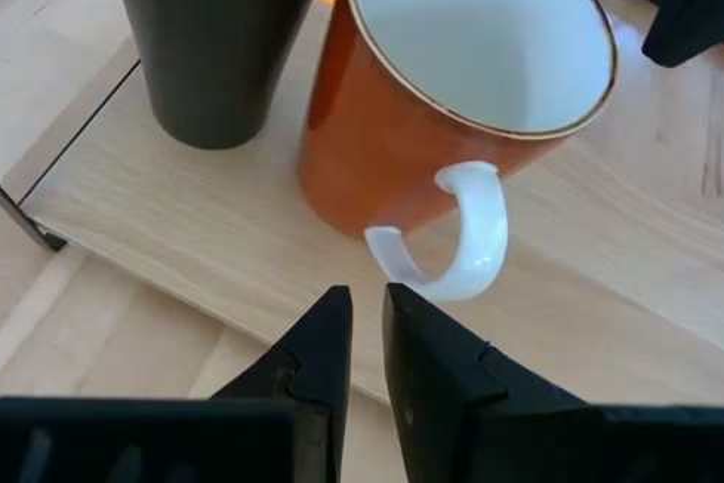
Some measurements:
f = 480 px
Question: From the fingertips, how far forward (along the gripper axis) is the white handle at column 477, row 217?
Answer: 1.6 cm

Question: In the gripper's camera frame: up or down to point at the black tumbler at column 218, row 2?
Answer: up

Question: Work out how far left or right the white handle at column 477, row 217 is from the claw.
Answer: 2.8 cm to the right

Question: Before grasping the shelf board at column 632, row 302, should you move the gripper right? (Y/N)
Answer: Y

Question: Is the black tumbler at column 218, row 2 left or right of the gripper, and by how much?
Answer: 4.2 cm to the left

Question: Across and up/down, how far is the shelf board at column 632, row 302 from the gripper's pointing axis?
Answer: 16.6 cm to the right, 8.1 cm down

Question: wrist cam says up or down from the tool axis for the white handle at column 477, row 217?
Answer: up

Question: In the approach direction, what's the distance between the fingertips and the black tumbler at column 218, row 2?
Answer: 6.2 cm

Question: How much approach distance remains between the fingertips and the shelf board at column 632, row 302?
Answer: 14.3 cm

